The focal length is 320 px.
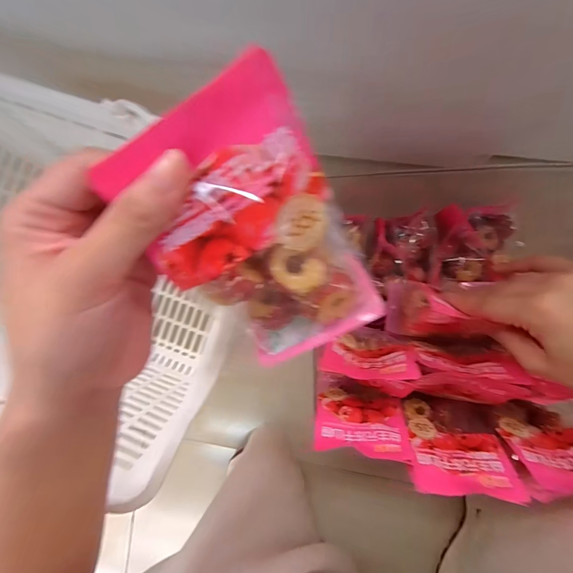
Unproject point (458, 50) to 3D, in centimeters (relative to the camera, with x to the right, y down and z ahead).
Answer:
(24.4, -33.4, 44.8)

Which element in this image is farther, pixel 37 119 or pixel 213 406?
pixel 213 406

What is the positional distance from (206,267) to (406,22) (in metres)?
0.542

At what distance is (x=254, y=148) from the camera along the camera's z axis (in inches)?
4.70

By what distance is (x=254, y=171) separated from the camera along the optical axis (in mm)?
123

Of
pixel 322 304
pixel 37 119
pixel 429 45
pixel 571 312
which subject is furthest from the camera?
pixel 429 45

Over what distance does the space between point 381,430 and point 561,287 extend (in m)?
0.171

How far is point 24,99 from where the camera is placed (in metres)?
0.322

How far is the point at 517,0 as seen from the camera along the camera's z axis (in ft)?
1.303

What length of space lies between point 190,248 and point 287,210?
43 millimetres

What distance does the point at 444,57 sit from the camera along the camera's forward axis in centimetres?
45.8

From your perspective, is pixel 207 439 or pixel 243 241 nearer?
pixel 243 241

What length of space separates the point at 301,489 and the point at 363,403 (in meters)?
0.155

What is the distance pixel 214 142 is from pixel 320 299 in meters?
0.088

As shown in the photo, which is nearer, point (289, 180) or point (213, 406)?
point (289, 180)

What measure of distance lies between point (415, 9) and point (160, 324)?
59.1 centimetres

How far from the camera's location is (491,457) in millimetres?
264

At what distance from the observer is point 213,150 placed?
4.68 inches

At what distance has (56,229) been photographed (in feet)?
0.412

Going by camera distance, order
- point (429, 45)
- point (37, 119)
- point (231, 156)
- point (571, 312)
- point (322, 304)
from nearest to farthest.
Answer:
1. point (231, 156)
2. point (322, 304)
3. point (571, 312)
4. point (37, 119)
5. point (429, 45)

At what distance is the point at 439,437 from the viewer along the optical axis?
0.927 ft

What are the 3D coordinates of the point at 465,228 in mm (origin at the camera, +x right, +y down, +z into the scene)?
(210, -68, 371)

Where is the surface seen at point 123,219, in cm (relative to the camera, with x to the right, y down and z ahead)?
(-5.9, -2.4, 11.4)
